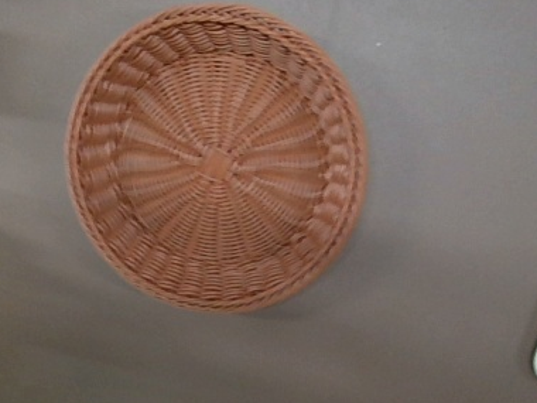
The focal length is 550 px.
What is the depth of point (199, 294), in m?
0.575
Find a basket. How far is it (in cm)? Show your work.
Pixel: (215, 142)
Opposite edges: (216, 4), (216, 310)
Size in the image = 310 - 4 = 306 px
Actual size ≈ 28.8 cm
Distance from the camera = focal length · actual size / size in the image = 550 · 28.8 / 306 = 51.8 cm
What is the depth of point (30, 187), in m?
0.611
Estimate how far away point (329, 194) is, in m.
0.544
